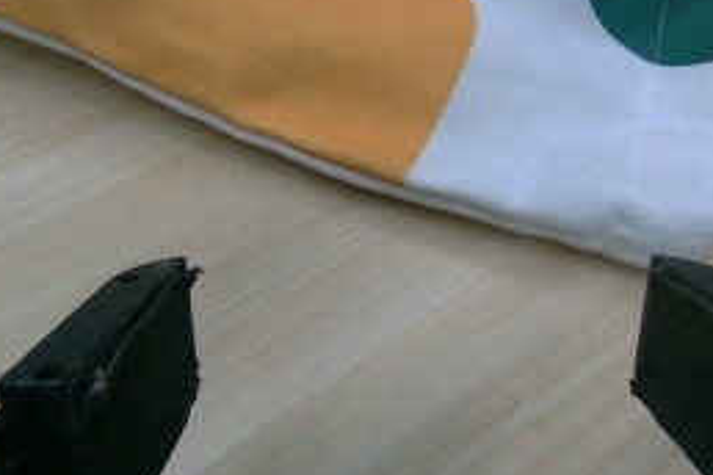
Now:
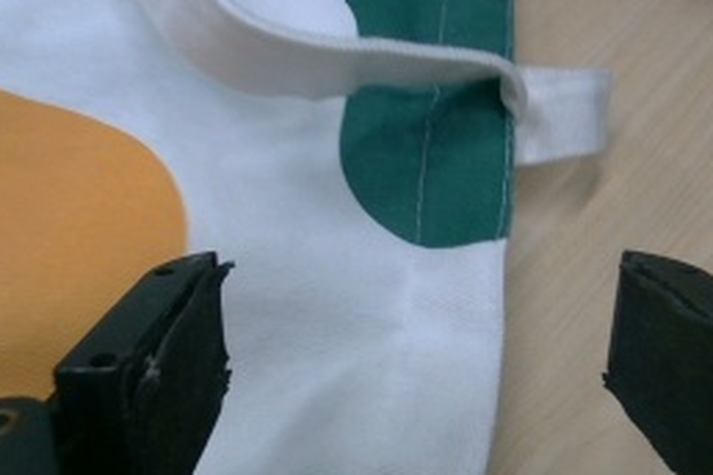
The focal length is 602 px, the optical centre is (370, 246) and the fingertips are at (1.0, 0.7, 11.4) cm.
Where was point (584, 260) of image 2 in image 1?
out of view
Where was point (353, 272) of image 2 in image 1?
[603, 75]
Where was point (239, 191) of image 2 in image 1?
out of view
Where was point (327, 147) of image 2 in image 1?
out of view
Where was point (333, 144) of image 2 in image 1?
out of view
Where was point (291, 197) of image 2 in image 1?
[549, 10]
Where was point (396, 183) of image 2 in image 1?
[639, 17]
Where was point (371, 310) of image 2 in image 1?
[617, 98]
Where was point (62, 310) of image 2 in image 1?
[385, 40]
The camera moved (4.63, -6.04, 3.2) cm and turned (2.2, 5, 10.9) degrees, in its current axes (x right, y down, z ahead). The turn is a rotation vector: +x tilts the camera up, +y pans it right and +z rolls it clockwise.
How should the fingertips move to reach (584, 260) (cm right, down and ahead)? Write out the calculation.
Same point in image 1: out of view, so can't triangulate
Estimated depth: about 16.5 cm
Right of the camera = (x - centre x) * depth / focal length = (584 - 370) * 16.5 / 602 = 5.9 cm
Down from the camera = (y - centre y) * depth / focal length = (260 - 246) * 16.5 / 602 = 0.4 cm
Offset = (right, down, depth) - fingertips = (5.9, 0.4, 16.5) - (1.0, 0.7, 11.4) = (4.9, -0.3, 5.1) cm
Would closing now pinch that exact spot? no
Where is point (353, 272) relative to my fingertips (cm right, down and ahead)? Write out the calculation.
Same point in image 1: (603, 75)
Lens distortion: small
With the camera's turn undone = (603, 75) rotated by (-2.2, -5, -10.9) degrees = (510, 69)
Shift in y = 69 - 272 = -203 px
Pixels from centre = 69 - 246 = -177 px
Depth = (focal length * move down - pixels from centre * move ahead) / shift = (602 * (-6.04) - (-177) * 3.2) / (-203) = (-3636.08 - (-566.4)) / (-203) = -3069.68 / (-203) = 15.1 cm
Right of the camera = (x - centre x) * depth / focal length = (353 - 370) * 15.1 / 602 = -0.4 cm
Down from the camera = (y - centre y) * depth / focal length = (272 - 246) * 15.1 / 602 = 0.7 cm
Offset = (right, down, depth) - fingertips = (-0.4, 0.7, 15.1) - (1.0, 0.7, 11.4) = (-1.4, 0.0, 3.7) cm
Would closing now pinch that exact spot? no
